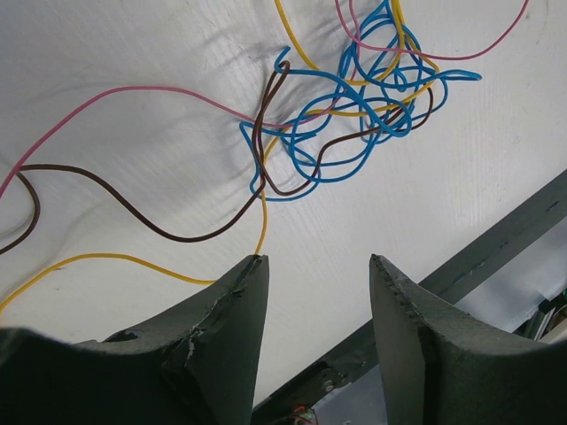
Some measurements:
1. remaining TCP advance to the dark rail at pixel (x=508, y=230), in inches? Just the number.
7.8
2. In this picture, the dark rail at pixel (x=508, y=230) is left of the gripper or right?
right
